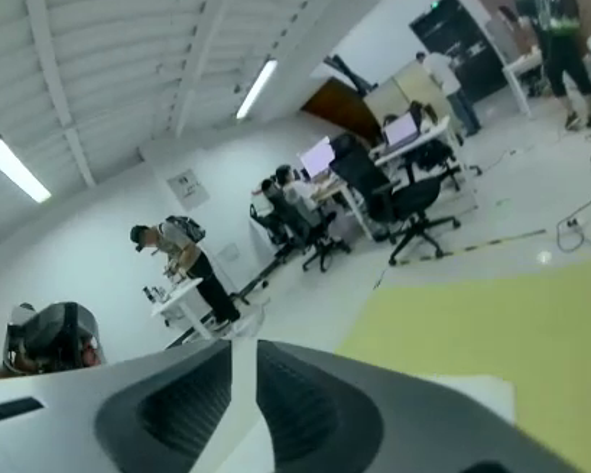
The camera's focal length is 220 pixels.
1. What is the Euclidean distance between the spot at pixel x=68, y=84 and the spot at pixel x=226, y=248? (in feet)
~22.5 feet
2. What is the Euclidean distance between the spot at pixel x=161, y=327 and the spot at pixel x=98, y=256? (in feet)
~11.1 feet
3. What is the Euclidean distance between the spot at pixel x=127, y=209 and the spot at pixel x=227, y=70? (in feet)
~19.5 feet
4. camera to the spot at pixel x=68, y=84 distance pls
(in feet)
7.9 feet or so.
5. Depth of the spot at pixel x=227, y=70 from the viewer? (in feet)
I'd estimate 19.6 feet.
